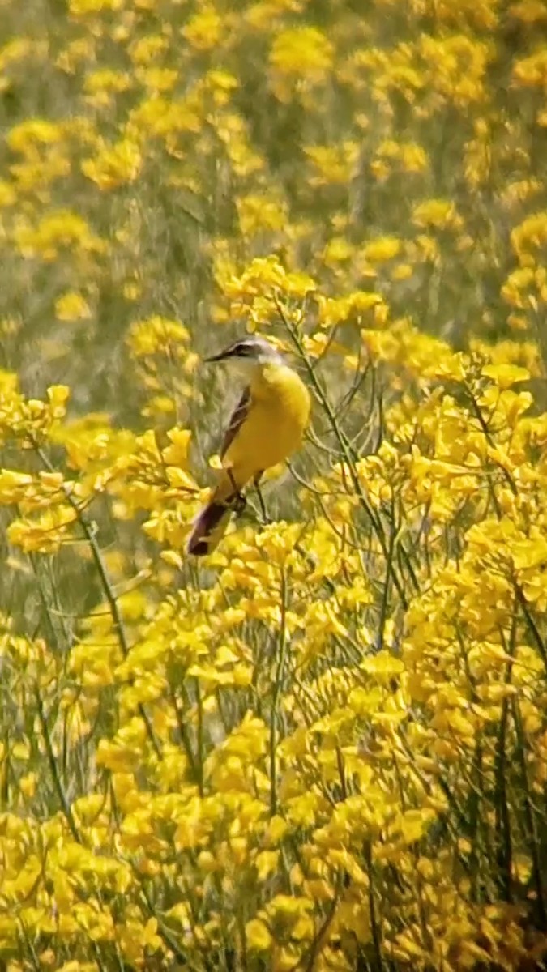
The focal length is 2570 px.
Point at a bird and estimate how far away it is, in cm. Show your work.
Position in the image: (253, 432)
Opposite edges: (208, 553), (279, 351)
Apparent span = sqrt((279 - 208)**2 + (553 - 351)**2) = 214 px
Physical span ~ 11.8 cm
Depth = focal length * physical span / apparent span = 2570 * 11.8 / 214 = 141.7 cm
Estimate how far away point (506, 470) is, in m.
1.25
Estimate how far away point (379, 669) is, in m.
1.21
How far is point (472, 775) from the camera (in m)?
1.26
